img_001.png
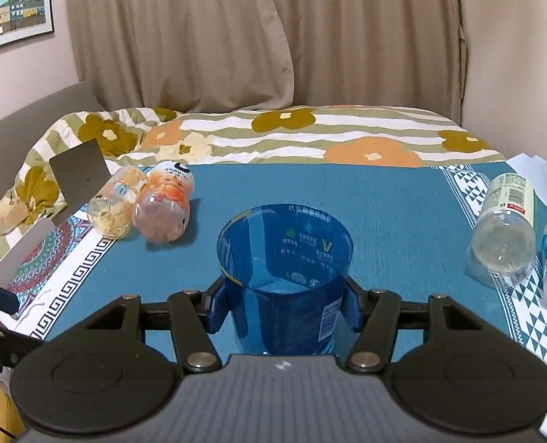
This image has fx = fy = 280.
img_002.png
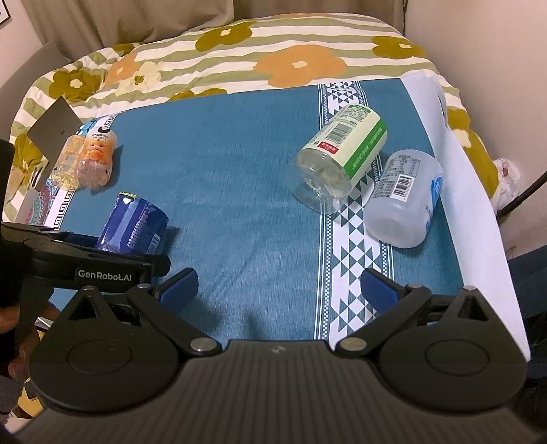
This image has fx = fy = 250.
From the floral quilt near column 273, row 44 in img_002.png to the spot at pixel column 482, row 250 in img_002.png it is 36 inches.
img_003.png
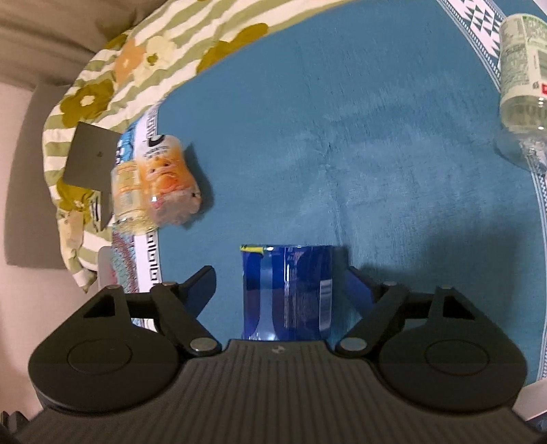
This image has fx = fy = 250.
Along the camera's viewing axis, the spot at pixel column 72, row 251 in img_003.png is 33 inches out.
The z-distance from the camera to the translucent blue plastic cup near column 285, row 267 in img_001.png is 6 inches.
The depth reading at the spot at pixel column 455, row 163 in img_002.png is 8 inches.
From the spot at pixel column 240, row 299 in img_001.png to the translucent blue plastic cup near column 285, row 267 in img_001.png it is 2 inches.
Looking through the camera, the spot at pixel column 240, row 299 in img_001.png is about 4 inches away.
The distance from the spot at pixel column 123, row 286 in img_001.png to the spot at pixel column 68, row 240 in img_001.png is 6 inches.
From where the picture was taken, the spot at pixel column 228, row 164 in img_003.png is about 10 inches away.
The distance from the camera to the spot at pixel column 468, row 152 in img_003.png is 6 inches.
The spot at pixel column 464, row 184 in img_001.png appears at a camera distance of 12 inches.
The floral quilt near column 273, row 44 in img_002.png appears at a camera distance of 31 inches.
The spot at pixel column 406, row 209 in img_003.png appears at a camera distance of 6 inches.
